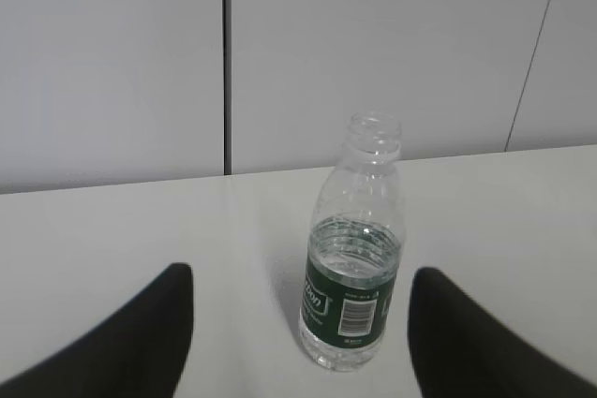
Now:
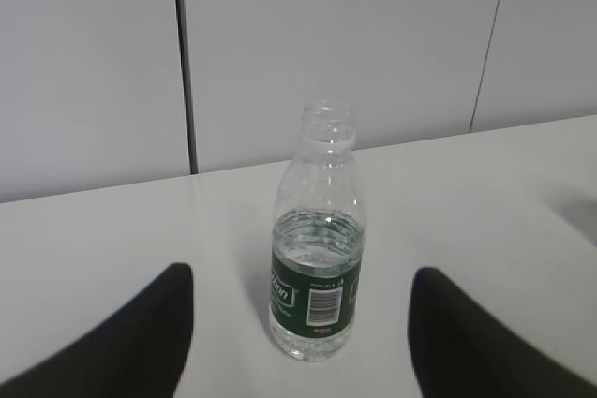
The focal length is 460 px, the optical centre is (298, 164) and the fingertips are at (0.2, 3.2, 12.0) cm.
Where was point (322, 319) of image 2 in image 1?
[354, 330]
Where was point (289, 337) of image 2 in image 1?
[317, 344]
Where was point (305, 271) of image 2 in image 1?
[340, 280]
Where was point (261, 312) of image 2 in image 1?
[291, 317]
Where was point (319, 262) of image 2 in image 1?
[354, 272]
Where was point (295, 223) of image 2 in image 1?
[331, 231]
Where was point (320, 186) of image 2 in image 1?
[360, 197]
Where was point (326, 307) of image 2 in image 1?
[359, 318]
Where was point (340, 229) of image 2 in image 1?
[376, 241]
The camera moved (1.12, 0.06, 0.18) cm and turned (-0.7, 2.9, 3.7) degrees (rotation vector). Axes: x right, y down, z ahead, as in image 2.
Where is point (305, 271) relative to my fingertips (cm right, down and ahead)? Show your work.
In image 1: (340, 280)
Lens distortion: small
Corrected for the turn = (340, 280) rotated by (0.7, -2.9, -3.7) degrees = (324, 271)
Parallax in x = 324 − 305 = 19 px
Pixels from centre = 324 − 298 = 26 px
Depth = (focal length × move right − pixels from centre × move ahead) ÷ parallax = (460 × 1.12 − 26 × 0.18) ÷ 19 = (515.2 − 4.68) ÷ 19 = 510.52 ÷ 19 = 26.9 cm
Right of the camera = (x − centre x) × depth ÷ focal length = (305 − 298) × 26.9 ÷ 460 = 0.4 cm
Down from the camera = (y − centre y) × depth ÷ focal length = (271 − 164) × 26.9 ÷ 460 = 6.3 cm
From the fingertips = (right, down, depth) − fingertips = (0.4, 6.3, 26.9) − (0.2, 3.2, 12.0) = (0.2, 3.1, 14.9) cm
Would closing now pinch that exact spot? no
